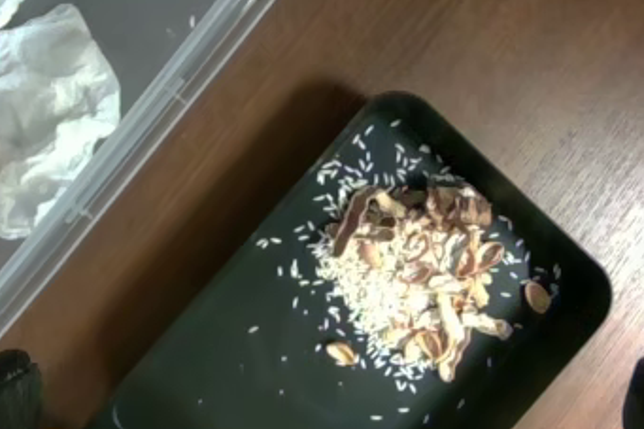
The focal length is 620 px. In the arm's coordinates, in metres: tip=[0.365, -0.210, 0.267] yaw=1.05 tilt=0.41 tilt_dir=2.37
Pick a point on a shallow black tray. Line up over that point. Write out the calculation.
Shallow black tray: pixel (235, 392)
Where the gripper would land: (284, 206)
Error right in the image ~ -0.029 m
Error up in the image ~ -0.114 m
Image right, in the arm's axes = (cos(yaw), sin(yaw)) = (cos(1.05), sin(1.05)) = (0.498, 0.867)
Image up, in the arm's axes = (-sin(yaw), cos(yaw)) = (-0.867, 0.498)
Move = error right * image right + error up * image up = -0.029 * (0.498, 0.867) + (-0.114) * (-0.867, 0.498) = (0.084, -0.082) m
Goal = tip + move = (0.365, -0.210) + (0.084, -0.082) = (0.449, -0.292) m
Length of the move = sqrt(0.084**2 + (-0.082)**2) = 0.117 m
Lined up before moving (within 0.02 m)? 0.117 >= 0.02, so no
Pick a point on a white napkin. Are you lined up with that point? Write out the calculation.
White napkin: pixel (14, 89)
Where the gripper would land: (284, 206)
Error right in the image ~ -0.144 m
Error up in the image ~ 0.064 m
Image right, in the arm's axes = (cos(yaw), sin(yaw)) = (cos(1.05), sin(1.05)) = (0.498, 0.867)
Image up, in the arm's axes = (-sin(yaw), cos(yaw)) = (-0.867, 0.498)
Move = error right * image right + error up * image up = -0.144 * (0.498, 0.867) + 0.064 * (-0.867, 0.498) = (-0.127, -0.093) m
Goal = tip + move = (0.365, -0.210) + (-0.127, -0.093) = (0.238, -0.303) m
Length of the move = sqrt((-0.127)**2 + (-0.093)**2) = 0.157 m
Lined up (within 0.02 m)? 0.157 >= 0.02, so no
